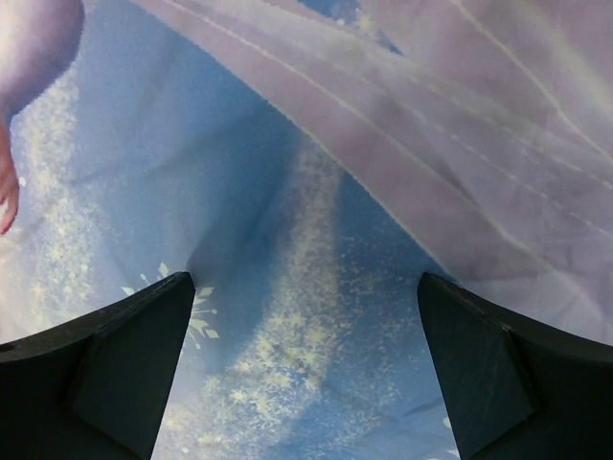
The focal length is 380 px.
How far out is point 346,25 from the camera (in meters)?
0.118

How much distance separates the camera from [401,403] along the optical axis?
16.5 centimetres

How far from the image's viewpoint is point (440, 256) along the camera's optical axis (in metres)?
0.141

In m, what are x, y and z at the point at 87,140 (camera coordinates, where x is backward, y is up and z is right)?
(-0.137, 0.032, -0.079)

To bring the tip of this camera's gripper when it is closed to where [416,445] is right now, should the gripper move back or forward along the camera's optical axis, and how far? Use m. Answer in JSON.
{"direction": "forward", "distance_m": 0.023}

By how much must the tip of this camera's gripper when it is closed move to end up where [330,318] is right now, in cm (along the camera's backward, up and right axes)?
(-0.4, -1.6, 1.1)

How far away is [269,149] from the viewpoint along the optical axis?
0.132 metres

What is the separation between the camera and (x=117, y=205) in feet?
0.473

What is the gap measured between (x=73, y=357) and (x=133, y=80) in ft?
0.308

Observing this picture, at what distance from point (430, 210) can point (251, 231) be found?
0.066 meters

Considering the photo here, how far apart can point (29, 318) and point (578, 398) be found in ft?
0.645

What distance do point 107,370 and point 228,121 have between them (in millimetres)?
85

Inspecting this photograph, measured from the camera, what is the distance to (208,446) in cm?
18.2

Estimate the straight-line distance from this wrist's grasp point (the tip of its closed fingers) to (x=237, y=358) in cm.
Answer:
4.8

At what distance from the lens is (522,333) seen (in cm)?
8.3

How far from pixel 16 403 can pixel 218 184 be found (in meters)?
0.090

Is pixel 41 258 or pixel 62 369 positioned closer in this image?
pixel 62 369

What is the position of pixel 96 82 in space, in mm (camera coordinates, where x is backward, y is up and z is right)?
(-129, 50, -72)

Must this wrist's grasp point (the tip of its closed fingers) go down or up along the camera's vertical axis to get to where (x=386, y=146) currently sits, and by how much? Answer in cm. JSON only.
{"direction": "up", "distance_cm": 4.9}

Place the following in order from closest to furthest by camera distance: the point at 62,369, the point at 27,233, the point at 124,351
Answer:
the point at 62,369 → the point at 124,351 → the point at 27,233

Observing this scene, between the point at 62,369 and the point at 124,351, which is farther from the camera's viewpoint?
the point at 124,351

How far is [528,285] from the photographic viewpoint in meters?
0.141

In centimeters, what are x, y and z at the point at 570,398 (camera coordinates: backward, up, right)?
(-6.2, -2.8, 4.5)

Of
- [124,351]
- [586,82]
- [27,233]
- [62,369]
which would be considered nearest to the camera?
[62,369]

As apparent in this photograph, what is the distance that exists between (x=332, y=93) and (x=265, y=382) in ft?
0.404

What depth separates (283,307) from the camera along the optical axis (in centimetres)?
15.3

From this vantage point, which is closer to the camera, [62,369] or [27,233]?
[62,369]
